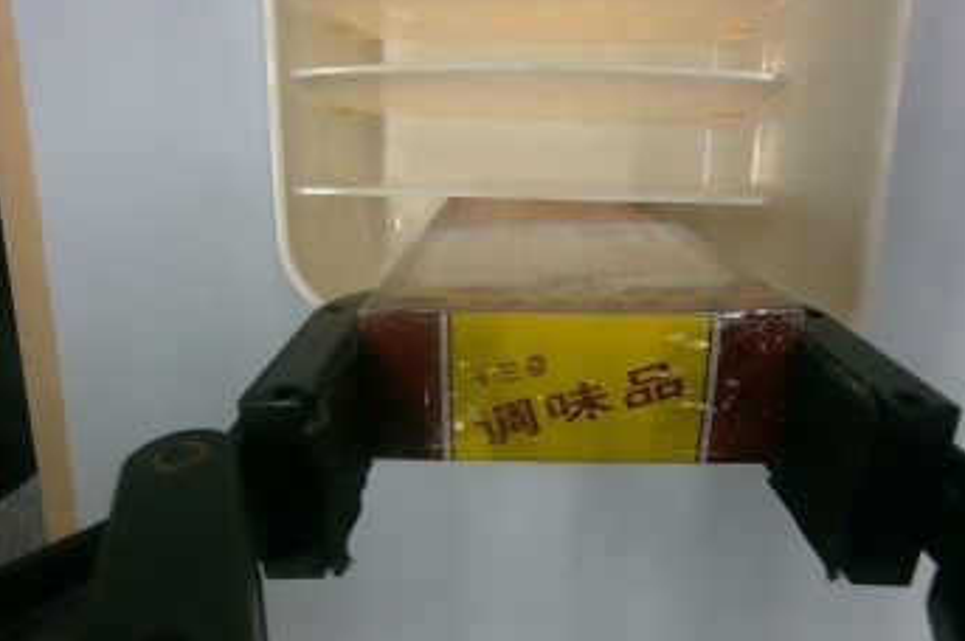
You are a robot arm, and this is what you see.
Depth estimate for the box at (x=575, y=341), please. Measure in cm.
8.1
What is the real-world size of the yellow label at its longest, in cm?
3.4
